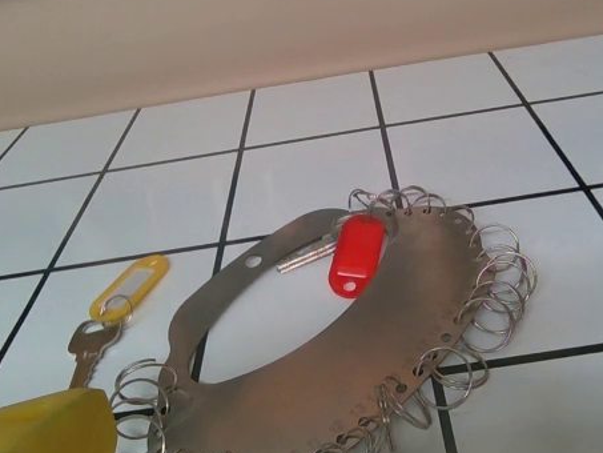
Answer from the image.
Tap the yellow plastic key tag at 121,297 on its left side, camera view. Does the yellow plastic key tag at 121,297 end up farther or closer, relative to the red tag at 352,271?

Closer.

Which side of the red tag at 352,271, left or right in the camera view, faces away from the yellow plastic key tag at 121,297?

Right.

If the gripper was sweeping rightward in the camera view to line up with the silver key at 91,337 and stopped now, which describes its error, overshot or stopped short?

Overshot.

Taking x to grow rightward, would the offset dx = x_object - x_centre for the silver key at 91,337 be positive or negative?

Negative.

